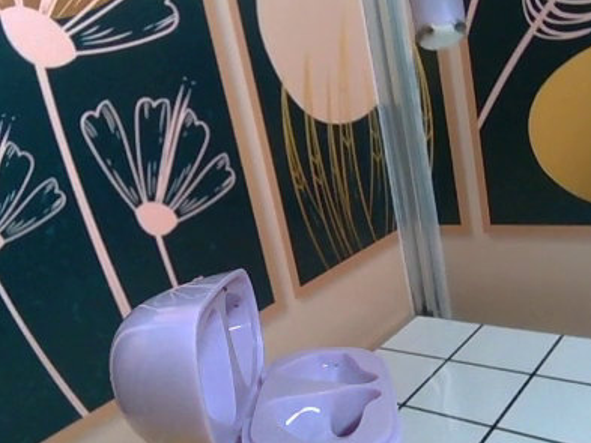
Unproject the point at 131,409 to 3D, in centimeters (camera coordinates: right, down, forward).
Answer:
(-2.0, 2.3, 7.2)

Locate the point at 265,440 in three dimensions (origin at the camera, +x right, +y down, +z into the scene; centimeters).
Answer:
(-0.4, 2.6, 6.9)

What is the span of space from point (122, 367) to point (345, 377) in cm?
3.2

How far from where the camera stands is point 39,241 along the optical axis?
46.9 cm

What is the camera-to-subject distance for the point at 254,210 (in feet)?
2.075

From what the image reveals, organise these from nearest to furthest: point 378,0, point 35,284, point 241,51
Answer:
point 35,284 < point 241,51 < point 378,0

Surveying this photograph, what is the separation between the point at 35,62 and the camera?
0.469m

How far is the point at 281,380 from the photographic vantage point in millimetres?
84

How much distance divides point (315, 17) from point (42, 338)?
0.458 m

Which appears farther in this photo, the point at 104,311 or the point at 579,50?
the point at 579,50

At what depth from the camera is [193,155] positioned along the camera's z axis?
1.889 feet

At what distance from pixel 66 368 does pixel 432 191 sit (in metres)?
0.528

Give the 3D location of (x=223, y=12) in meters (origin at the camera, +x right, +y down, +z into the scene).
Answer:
(-0.070, -0.204, 0.602)

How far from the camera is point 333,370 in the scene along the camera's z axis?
0.288 feet

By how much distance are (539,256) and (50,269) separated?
57.0cm

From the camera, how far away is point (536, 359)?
2.069 ft

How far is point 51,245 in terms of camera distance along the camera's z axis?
0.476 m

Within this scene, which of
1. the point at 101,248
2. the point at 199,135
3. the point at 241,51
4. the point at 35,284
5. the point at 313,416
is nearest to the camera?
the point at 313,416

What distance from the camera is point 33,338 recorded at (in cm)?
46.3

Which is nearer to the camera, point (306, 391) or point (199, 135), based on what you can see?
point (306, 391)

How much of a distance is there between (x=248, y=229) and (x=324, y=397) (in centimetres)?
55.3

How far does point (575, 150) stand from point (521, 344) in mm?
232

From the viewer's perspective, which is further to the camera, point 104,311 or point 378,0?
point 378,0
